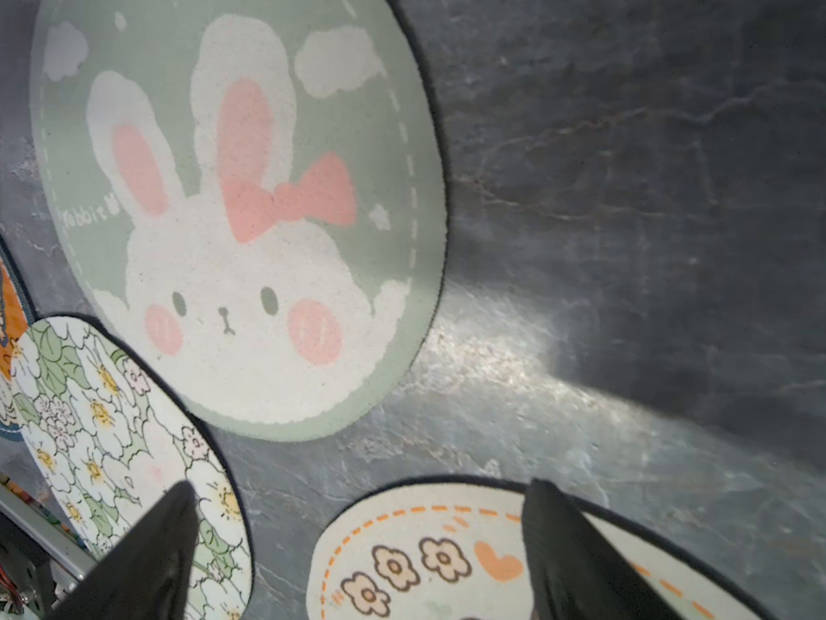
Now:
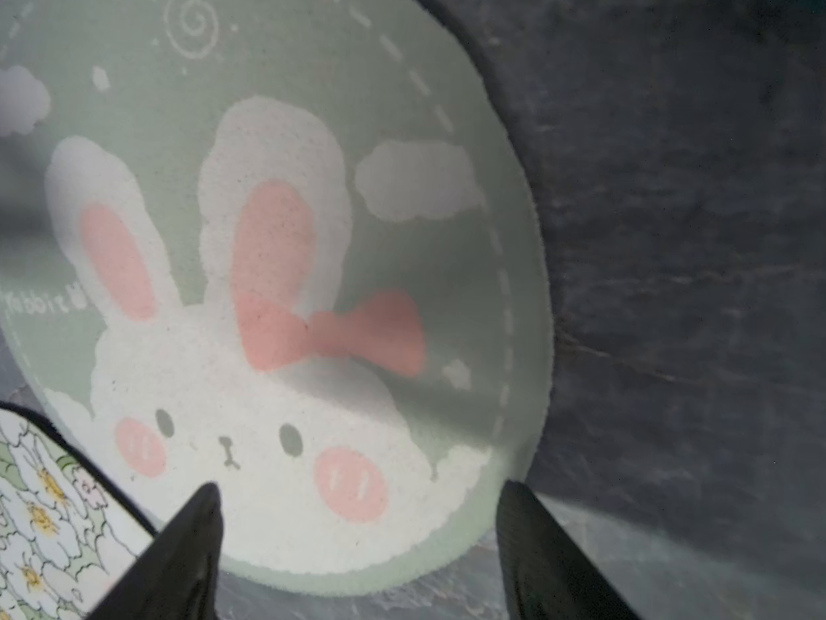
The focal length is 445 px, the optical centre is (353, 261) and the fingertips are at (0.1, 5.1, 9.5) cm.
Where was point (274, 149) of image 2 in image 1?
[239, 54]
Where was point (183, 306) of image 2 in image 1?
[186, 197]
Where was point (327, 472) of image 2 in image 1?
[297, 324]
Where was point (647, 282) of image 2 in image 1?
[540, 136]
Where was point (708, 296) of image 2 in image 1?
[586, 142]
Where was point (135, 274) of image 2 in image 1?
[152, 177]
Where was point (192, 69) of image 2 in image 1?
[180, 1]
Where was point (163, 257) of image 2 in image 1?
[170, 159]
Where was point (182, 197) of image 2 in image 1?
[180, 106]
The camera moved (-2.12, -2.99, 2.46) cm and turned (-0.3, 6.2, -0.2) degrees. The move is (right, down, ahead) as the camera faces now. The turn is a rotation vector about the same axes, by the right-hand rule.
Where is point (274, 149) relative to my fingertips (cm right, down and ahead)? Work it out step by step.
Same point in image 1: (239, 54)
Lens distortion: small, but non-square pixels can throw off triangulation
Estimated depth ≈ 9.7 cm
Right of the camera = (x - centre x) × depth / focal length = (274 - 353) × 9.7 / 445 = -1.7 cm
Down from the camera = (y - centre y) × depth / focal length = (149 - 261) × 9.7 / 445 = -2.4 cm
Offset = (right, down, depth) - fingertips = (-1.7, -2.4, 9.7) - (0.1, 5.1, 9.5) = (-1.8, -7.5, 0.2) cm
Between the fingers? no
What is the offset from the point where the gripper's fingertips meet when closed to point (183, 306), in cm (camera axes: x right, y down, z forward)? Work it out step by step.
Same point in image 1: (186, 197)
Lens distortion: small, but non-square pixels can throw off triangulation
Estimated depth ≈ 11.9 cm
Right of the camera = (x - centre x) × depth / focal length = (183 - 353) × 11.9 / 445 = -4.5 cm
Down from the camera = (y - centre y) × depth / focal length = (306 - 261) × 11.9 / 445 = 1.2 cm
Offset = (right, down, depth) - fingertips = (-4.5, 1.2, 11.9) - (0.1, 5.1, 9.5) = (-4.6, -3.9, 2.4) cm
Between the fingers? no
